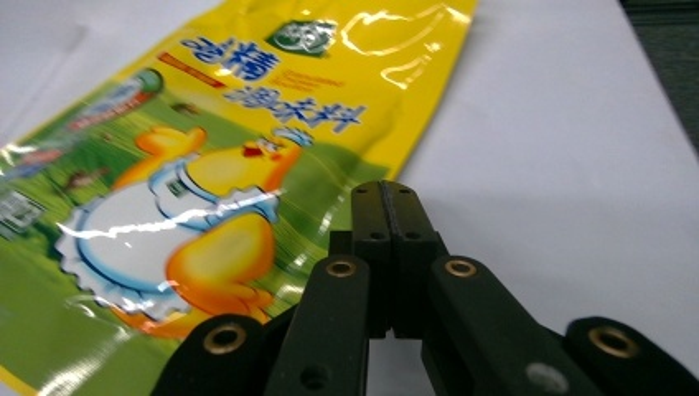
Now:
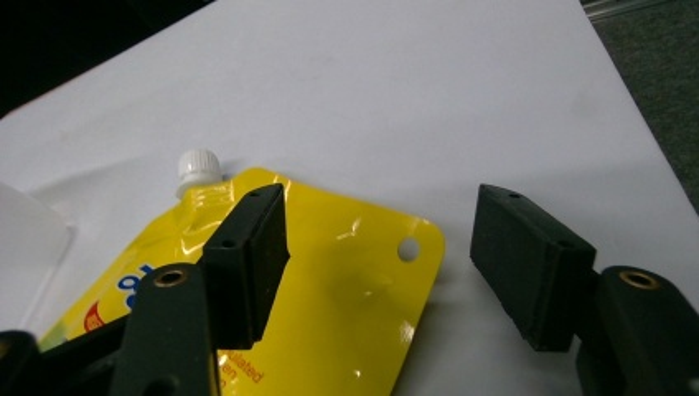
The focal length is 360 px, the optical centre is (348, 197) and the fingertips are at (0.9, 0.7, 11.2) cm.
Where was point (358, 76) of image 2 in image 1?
out of view
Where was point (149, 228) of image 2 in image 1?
[197, 20]
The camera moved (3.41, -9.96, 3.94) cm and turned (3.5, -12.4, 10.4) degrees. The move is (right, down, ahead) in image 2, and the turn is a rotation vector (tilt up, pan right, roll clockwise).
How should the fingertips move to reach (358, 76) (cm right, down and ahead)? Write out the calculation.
Same point in image 1: out of view, so can't triangulate
Estimated depth ≈ 18.4 cm
Right of the camera = (x - centre x) * depth / focal length = (358 - 348) * 18.4 / 360 = 0.5 cm
Down from the camera = (y - centre y) * depth / focal length = (76 - 197) * 18.4 / 360 = -6.2 cm
From the fingertips = (right, down, depth) - fingertips = (0.5, -6.2, 18.4) - (0.9, 0.7, 11.2) = (-0.4, -6.9, 7.2) cm
Between the fingers? no
